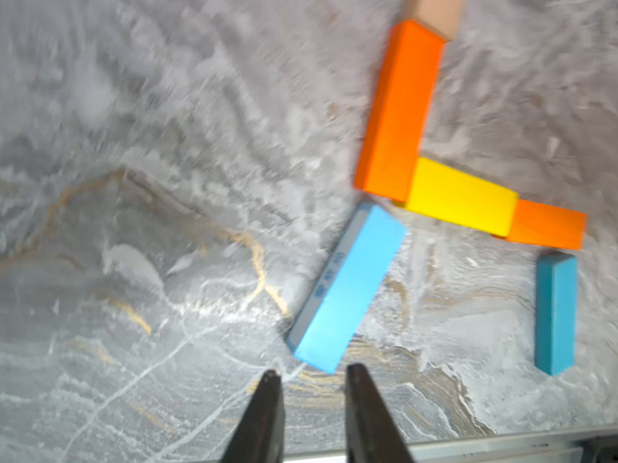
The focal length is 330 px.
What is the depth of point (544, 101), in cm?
24.7
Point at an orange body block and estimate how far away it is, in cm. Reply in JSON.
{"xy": [548, 225], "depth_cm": 24.2}
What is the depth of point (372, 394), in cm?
7.7
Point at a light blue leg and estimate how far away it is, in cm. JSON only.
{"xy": [346, 289], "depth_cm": 17.7}
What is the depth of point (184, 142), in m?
0.150
